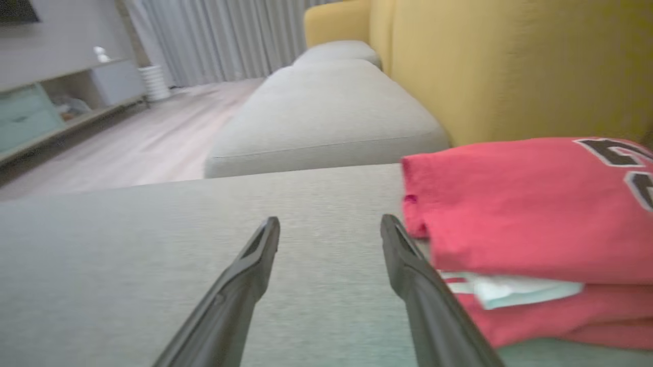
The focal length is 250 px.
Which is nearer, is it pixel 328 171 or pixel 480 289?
pixel 480 289

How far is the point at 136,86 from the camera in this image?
7.845 ft

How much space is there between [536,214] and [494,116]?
340mm

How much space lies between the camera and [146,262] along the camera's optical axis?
221 millimetres

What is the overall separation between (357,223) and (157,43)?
4.176 m

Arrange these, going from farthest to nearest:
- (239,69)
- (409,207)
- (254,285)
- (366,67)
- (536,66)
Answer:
(239,69) > (366,67) > (536,66) > (409,207) > (254,285)

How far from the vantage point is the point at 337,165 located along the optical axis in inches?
20.38

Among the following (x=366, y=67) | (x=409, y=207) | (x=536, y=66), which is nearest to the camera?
(x=409, y=207)

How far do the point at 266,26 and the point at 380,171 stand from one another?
11.436 ft

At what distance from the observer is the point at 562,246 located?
0.143 m

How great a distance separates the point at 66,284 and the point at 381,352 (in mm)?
270

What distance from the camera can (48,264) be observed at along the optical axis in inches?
9.25

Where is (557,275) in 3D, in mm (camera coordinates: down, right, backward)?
(41, 132, -139)

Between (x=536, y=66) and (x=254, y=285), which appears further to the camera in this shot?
(x=536, y=66)

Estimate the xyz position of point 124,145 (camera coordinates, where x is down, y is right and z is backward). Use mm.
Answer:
(-411, -1420, -1723)

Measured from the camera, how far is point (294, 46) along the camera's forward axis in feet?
10.212

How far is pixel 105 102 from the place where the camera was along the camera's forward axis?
2087mm

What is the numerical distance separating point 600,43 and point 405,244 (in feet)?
1.659

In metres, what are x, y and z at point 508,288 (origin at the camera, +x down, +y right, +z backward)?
(0.048, 0.103, -0.141)

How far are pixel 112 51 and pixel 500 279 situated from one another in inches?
143.11

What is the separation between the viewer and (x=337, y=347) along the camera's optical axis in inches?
5.89

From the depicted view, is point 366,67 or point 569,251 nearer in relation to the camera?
point 569,251

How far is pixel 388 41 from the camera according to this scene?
133.7 centimetres
